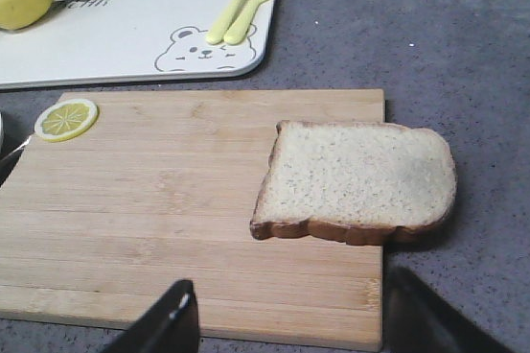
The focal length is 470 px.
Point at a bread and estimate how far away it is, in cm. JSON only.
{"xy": [357, 183], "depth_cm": 33.6}
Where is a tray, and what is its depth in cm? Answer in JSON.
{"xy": [139, 30], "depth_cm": 58.2}
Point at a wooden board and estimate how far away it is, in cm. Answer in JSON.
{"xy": [130, 207], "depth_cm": 37.1}
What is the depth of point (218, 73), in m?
0.489
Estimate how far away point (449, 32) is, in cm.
50.2
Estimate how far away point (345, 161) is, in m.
0.351
